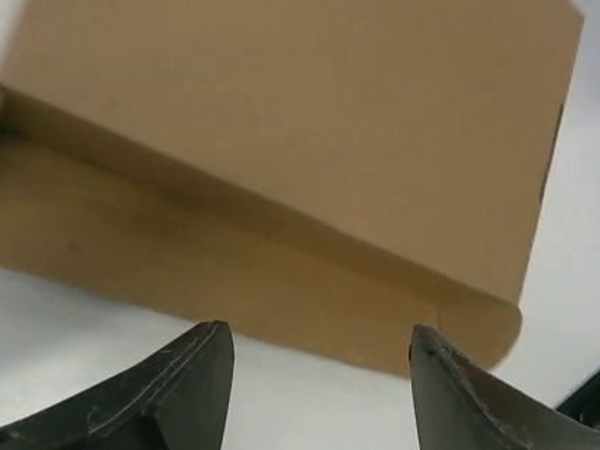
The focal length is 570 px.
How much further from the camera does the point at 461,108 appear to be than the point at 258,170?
5.6 centimetres
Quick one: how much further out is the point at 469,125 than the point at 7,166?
5.3 centimetres
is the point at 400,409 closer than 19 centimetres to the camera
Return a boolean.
false
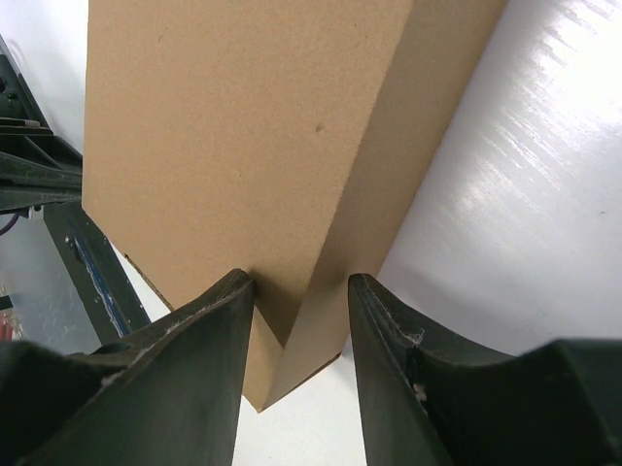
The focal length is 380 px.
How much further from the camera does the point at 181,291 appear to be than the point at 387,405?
10.5 centimetres
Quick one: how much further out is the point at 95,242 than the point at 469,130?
26.9 centimetres
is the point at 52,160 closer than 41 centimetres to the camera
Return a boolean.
true
